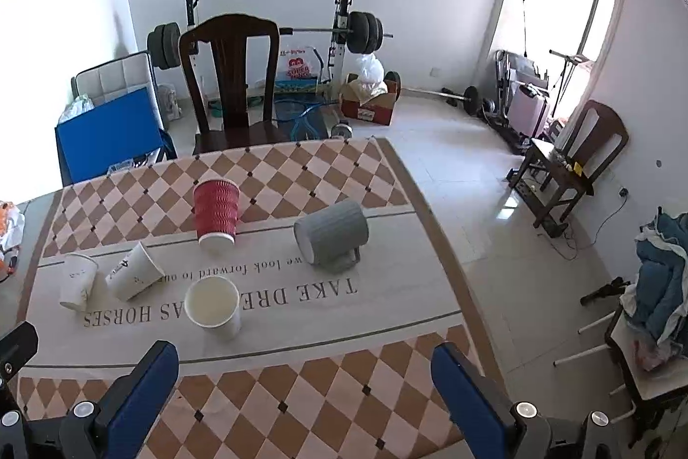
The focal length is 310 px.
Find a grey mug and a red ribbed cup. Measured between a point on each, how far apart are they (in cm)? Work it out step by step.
Grey mug: pixel (330, 237), depth ≈ 47.6 cm
Red ribbed cup: pixel (216, 213), depth ≈ 49.6 cm
Gap in the image plane ≈ 19.3 cm
Depth gap = 49.6 − 47.6 = 2.0 cm
Straight-line distance = √(gap in the image plane² + depth gap²) = √(19.3² + 2.0²) = 19.4 cm
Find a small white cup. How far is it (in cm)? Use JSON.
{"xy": [79, 280], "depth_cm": 42.9}
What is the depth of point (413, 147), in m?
1.94
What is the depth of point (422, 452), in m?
0.35
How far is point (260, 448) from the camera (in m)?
0.36
